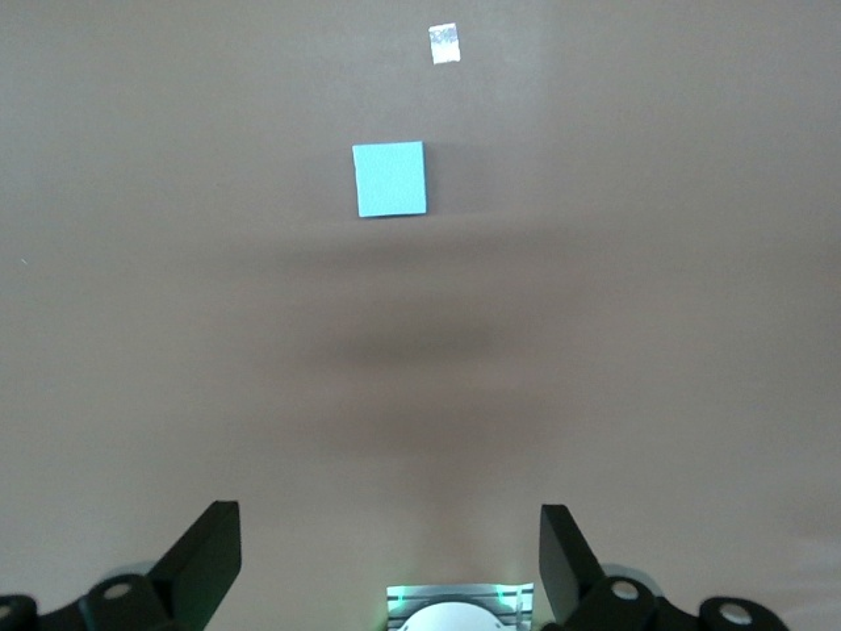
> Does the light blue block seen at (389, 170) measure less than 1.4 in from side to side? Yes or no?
No.
